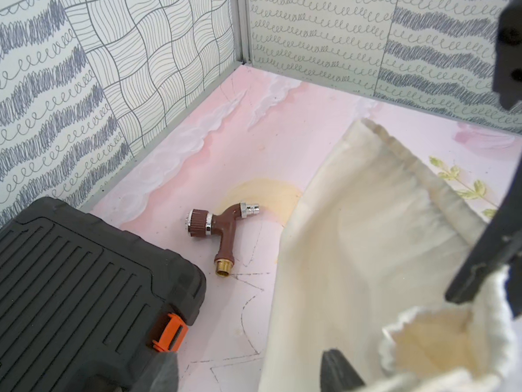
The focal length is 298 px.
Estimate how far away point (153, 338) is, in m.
0.302
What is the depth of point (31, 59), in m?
0.383
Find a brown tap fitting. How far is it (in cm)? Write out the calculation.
Pixel: (226, 229)
Edge pixels: (188, 215), (234, 237)
Span in pixels = √((234 - 188)² + (237 - 215)²) = 51 px
True span ≈ 7.3 cm
Depth = focal length · true span / span in pixels = 298 · 7.3 / 51 = 42.7 cm
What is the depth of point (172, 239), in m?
0.452
